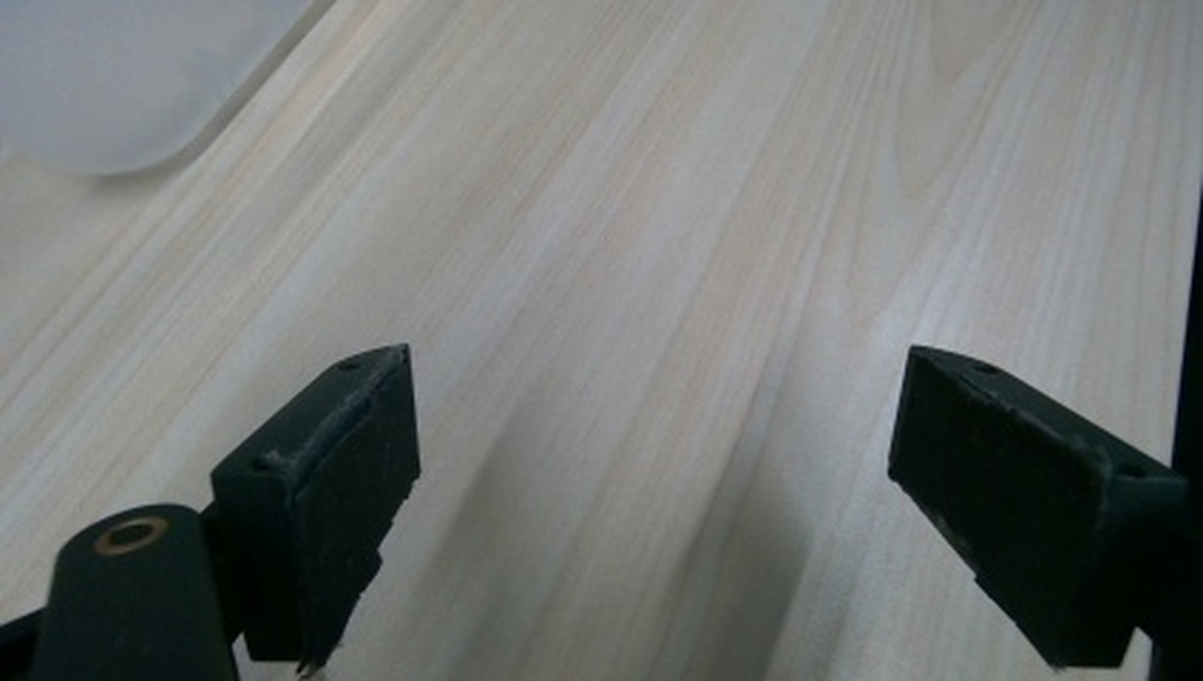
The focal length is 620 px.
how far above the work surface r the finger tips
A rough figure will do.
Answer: 2 cm
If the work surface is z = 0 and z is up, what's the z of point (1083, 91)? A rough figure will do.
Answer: 0 cm
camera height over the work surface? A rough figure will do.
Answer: 13 cm
